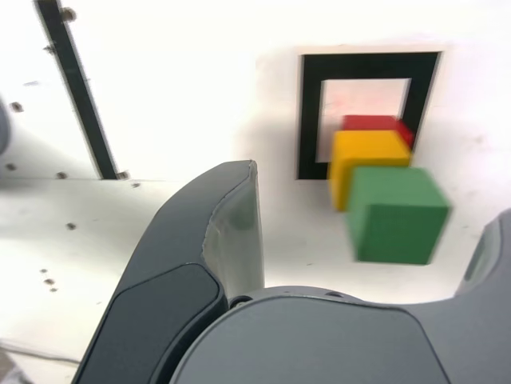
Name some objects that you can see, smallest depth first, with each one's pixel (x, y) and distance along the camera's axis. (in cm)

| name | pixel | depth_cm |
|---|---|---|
| green cube | [394, 214] | 15.0 |
| yellow cube | [351, 149] | 18.9 |
| red cube | [350, 122] | 24.0 |

